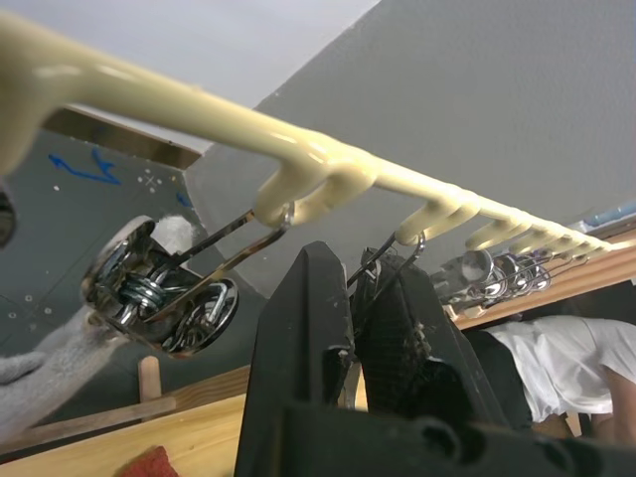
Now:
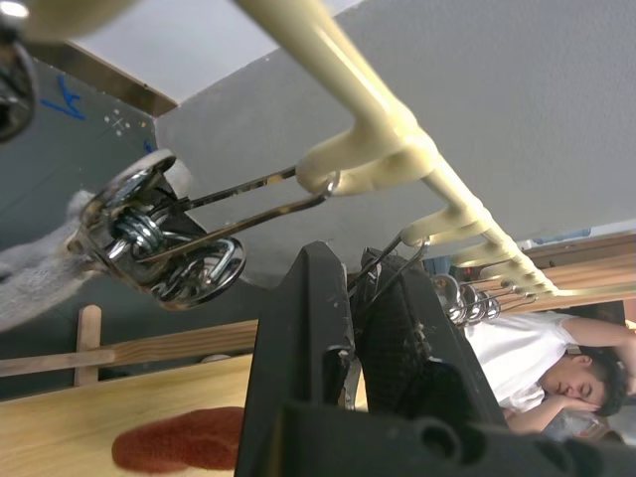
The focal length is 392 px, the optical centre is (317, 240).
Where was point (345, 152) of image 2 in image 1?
moved
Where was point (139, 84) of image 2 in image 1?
[165, 142]
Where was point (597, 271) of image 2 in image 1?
out of view
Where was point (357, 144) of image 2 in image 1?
moved
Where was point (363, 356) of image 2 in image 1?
on the gripper
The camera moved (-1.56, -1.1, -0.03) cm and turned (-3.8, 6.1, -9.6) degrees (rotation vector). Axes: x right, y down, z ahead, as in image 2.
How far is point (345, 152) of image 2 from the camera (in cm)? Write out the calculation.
Same point in image 1: it moved, so can't triangulate
Depth ≈ 8.0 cm
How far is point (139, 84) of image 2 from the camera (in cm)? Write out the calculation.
Same point in image 1: (165, 142)
Lens distortion: small
Without the rotation = (165, 142) rotated by (3.8, -6.1, 9.6) degrees = (133, 79)
Disparity in x = 133 - 139 = -6 px, too small to triangulate
Depth ≈ 99.5 cm
